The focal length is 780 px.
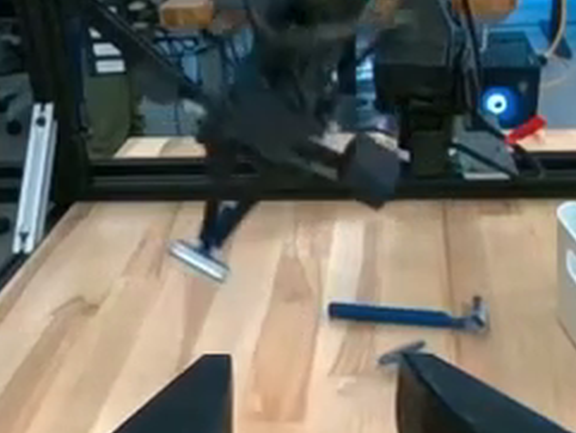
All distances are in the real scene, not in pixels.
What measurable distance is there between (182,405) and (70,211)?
0.729 metres

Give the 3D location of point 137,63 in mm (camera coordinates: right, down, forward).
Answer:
(-137, -138, 711)

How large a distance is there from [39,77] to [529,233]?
1.542ft

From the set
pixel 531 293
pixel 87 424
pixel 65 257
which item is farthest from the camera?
pixel 65 257

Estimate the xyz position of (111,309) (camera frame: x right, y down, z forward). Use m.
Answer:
(-0.141, 0.074, 0.610)

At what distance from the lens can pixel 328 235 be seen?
0.708 meters

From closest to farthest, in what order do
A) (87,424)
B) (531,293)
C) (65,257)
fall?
(87,424) < (531,293) < (65,257)

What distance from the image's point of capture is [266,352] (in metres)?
0.550

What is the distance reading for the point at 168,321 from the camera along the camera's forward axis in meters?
0.592

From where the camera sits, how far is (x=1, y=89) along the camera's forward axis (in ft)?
9.849

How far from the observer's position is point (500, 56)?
2466 mm

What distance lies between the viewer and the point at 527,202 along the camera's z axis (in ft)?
2.448

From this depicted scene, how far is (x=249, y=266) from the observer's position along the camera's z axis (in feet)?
2.168

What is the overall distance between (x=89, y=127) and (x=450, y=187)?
0.365 m

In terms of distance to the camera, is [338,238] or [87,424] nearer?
[87,424]

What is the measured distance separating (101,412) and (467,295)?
286mm

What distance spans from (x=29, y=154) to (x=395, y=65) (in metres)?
0.352

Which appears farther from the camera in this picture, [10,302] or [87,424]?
[10,302]

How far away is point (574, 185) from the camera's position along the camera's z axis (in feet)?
2.428

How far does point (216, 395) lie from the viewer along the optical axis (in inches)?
3.51

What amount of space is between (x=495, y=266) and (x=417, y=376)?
0.560 metres

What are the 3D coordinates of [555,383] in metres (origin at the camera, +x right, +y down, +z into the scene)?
(0.170, 0.107, 0.499)
